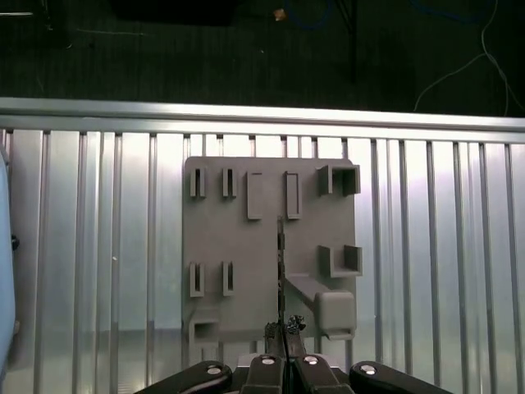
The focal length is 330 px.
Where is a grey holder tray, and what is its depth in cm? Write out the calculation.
Location: (235, 196)
Edge pixels: (184, 253), (360, 255)
Apparent size = sqrt((360 - 184)^2 + (255 - 253)^2) = 176 px
Actual size: about 20.2 cm
Depth = focal length * actual size / apparent size = 330 * 20.2 / 176 = 37.9 cm
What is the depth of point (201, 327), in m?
0.356
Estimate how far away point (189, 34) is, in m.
1.218
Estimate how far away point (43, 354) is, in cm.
35.7
